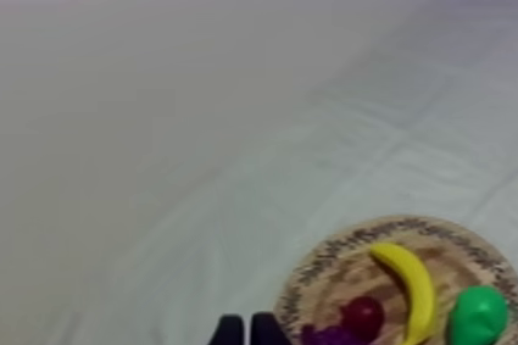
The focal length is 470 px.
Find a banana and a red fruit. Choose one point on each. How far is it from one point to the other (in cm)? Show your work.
Banana: pixel (391, 254), depth ≈ 57.8 cm
Red fruit: pixel (363, 312), depth ≈ 52.7 cm
Difference across the image ≈ 8.3 cm
Depth difference = 57.8 − 52.7 = 5.1 cm
Distance = √(difference across the image² + depth difference²) = √(8.3² + 5.1²) = 9.7 cm
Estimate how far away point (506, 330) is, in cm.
48.6
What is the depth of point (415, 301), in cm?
52.5
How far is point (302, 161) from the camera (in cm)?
77.4
